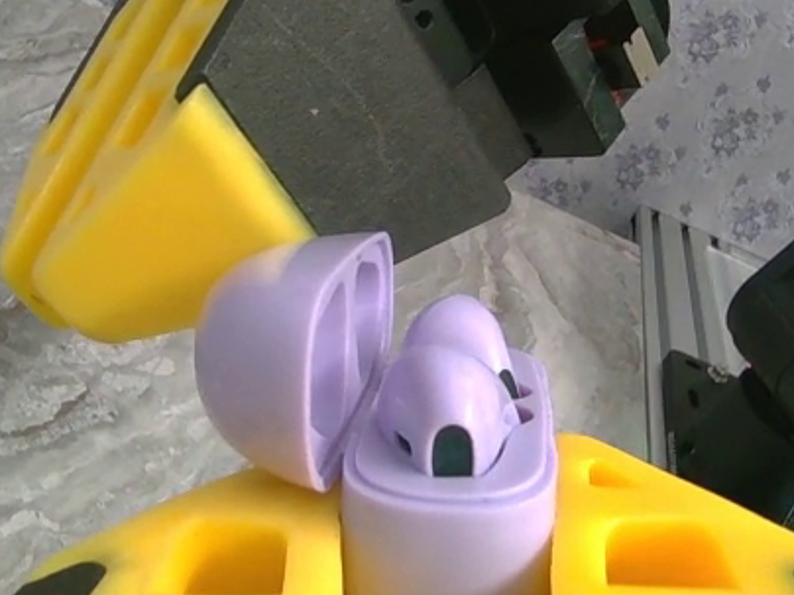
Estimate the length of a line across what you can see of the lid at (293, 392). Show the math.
True size ~ 2.1 cm
Endpoints: (293, 246), (293, 482)
Size in pixels = 482 - 246 = 236 px
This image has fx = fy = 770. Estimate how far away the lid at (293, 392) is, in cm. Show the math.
Depth = focal length * true size / size in pixels = 770 * 2.1 / 236 = 6.9 cm
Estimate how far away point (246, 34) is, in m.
0.10
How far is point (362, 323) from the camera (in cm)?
7.9
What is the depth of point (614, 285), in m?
0.57
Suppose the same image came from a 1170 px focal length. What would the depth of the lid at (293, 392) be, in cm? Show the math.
Depth = focal length * true size / size in pixels = 1170 * 2.1 / 236 = 10.4 cm
